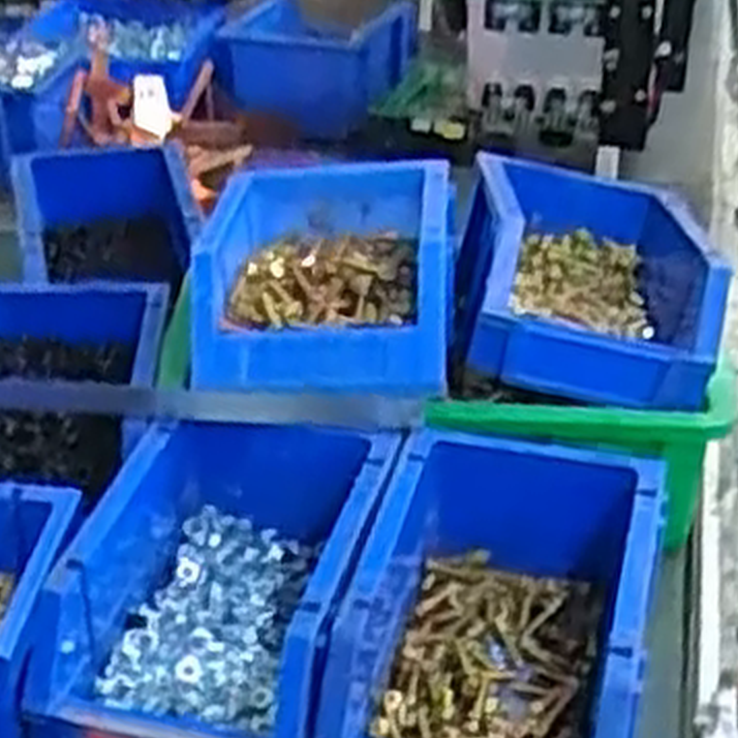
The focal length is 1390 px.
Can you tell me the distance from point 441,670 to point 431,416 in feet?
0.35

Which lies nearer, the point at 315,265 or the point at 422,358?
the point at 422,358

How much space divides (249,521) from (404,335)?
103mm

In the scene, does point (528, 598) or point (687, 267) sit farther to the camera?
point (687, 267)

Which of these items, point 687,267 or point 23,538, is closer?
point 23,538

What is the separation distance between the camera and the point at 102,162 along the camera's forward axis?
845 millimetres

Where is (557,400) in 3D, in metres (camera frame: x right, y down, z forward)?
(0.078, 0.014, 0.588)

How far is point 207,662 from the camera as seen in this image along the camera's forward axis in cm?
51.8

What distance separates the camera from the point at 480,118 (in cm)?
104.2

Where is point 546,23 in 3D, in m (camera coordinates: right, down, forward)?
(0.119, -0.233, 0.986)

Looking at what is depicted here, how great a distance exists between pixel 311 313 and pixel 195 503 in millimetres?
98

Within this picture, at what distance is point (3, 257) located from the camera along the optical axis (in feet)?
2.92

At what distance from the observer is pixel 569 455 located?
21.87 inches

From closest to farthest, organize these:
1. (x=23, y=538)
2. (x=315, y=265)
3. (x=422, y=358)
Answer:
(x=23, y=538) < (x=422, y=358) < (x=315, y=265)

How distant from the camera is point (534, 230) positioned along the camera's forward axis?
27.88 inches

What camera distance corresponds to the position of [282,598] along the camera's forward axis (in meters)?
0.57

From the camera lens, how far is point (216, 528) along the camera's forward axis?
586 mm

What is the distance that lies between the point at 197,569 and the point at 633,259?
0.28 meters

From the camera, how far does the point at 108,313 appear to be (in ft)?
2.23

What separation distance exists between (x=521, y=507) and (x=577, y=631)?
0.181 ft

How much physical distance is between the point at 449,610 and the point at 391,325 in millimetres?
123

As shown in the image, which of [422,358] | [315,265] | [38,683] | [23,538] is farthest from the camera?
[315,265]

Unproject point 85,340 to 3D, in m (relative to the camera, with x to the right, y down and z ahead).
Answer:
(-0.141, -0.014, 0.685)
